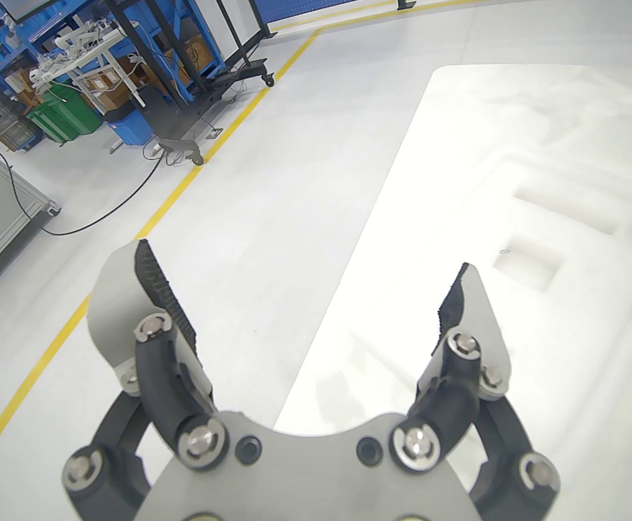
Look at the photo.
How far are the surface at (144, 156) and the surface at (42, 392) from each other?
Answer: 1.82 m
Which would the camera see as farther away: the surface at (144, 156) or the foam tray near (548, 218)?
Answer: The surface at (144, 156)
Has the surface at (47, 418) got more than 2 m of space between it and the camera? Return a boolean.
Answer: False
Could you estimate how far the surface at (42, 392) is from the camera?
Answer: 1.18 m
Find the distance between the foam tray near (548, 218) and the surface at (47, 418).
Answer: 1.72 m
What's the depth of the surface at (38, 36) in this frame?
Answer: 2.47 m
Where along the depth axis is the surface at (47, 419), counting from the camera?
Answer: 1.09 m
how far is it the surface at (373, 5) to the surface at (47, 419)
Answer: 3.77 m
